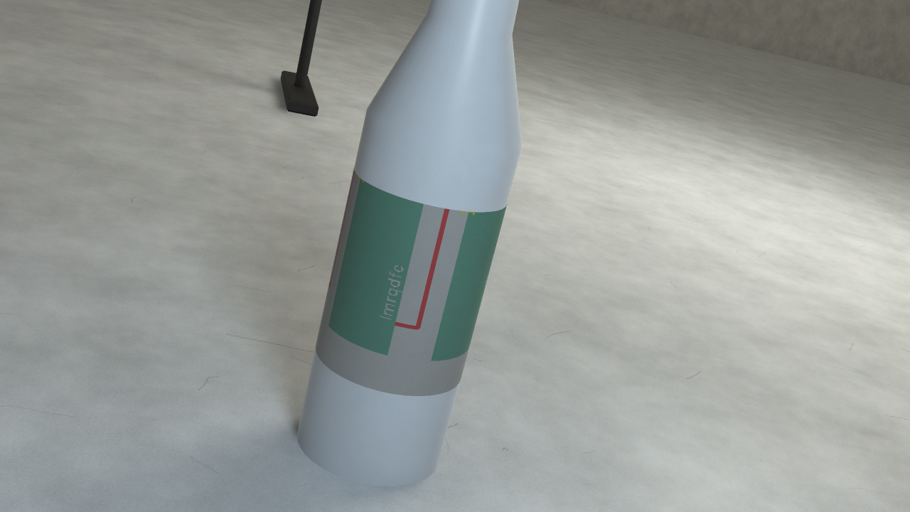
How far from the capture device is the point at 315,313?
0.549 m

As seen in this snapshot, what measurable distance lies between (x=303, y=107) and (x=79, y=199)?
1.327 feet

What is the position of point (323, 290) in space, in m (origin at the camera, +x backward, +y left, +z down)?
(-0.584, 0.074, 0.020)

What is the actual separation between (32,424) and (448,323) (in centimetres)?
16.0

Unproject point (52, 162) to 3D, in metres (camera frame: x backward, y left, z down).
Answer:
(-0.685, 0.267, -0.062)

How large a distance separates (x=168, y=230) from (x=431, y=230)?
29.6 cm

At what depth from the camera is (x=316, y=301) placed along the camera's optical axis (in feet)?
1.855

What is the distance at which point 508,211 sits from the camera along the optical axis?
0.849m

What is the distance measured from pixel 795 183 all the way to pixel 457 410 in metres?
0.970

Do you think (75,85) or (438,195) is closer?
(438,195)

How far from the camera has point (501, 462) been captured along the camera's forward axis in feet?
1.456

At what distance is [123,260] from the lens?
0.555 meters

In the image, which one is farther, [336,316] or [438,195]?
[336,316]

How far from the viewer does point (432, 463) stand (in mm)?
416

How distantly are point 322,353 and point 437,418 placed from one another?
5.2cm

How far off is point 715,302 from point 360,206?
1.414ft

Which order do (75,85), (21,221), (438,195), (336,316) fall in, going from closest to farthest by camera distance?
(438,195) → (336,316) → (21,221) → (75,85)

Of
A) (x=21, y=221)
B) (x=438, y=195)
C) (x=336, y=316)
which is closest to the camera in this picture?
(x=438, y=195)

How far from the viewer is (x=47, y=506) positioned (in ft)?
1.121

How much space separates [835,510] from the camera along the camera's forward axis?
47.7 cm

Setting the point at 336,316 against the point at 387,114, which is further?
the point at 336,316

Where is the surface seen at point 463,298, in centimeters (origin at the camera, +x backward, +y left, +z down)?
(-38.7, -0.3, 1.6)

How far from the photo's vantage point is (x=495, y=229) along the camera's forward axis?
1.269 feet
